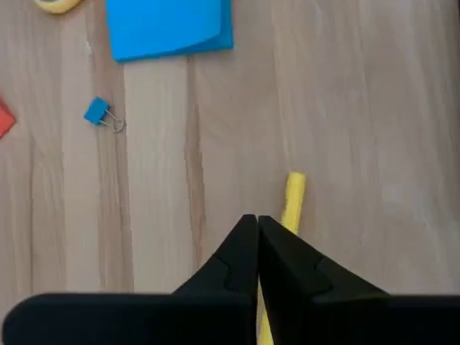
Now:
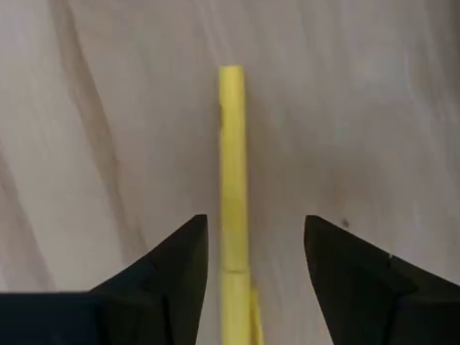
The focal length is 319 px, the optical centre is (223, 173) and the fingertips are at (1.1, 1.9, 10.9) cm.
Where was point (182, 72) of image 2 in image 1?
[263, 173]
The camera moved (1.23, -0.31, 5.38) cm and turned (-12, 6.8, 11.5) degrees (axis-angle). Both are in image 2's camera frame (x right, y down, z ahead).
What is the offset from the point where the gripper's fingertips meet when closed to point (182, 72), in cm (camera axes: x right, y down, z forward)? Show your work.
In image 1: (263, 173)
Lens distortion: small
Corrected for the turn = (263, 173) rotated by (12, -6.8, -11.5) degrees = (218, 101)
Parallax in x = 218 - 182 = 36 px
Pixels from centre = 218 - 223 = -5 px
Depth = (focal length · move right - pixels from centre · move ahead) / parallax = (319 · 1.23 - (-5) · 5.38) / 36 = (392.37 - (-26.9)) / 36 = 419.27 / 36 = 11.6 cm
Right of the camera = (x - centre x) · depth / focal length = (182 - 223) · 11.6 / 319 = -1.5 cm
Down from the camera = (y - centre y) · depth / focal length = (72 - 173) · 11.6 / 319 = -3.7 cm
From the fingertips = (right, down, depth) - fingertips = (-1.5, -3.7, 11.6) - (1.1, 1.9, 10.9) = (-2.6, -5.6, 0.7) cm
Would the fingertips close on that exact spot? no
